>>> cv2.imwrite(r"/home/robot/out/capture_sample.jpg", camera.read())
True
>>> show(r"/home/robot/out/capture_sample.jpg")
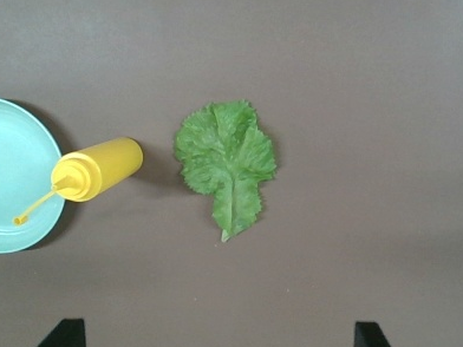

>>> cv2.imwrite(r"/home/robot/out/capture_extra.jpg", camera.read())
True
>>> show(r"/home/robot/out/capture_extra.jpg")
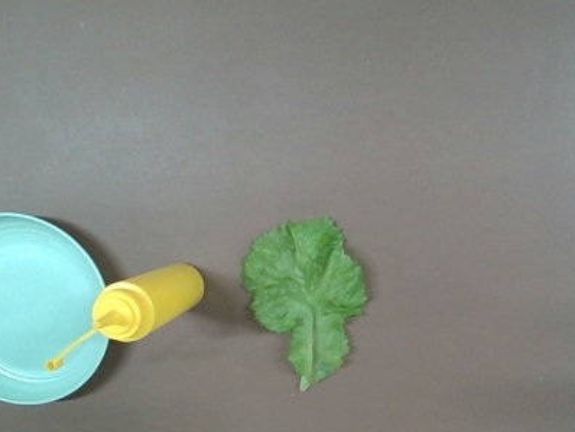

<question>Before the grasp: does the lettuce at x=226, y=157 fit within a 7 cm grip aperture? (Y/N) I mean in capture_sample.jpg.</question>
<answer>N.</answer>
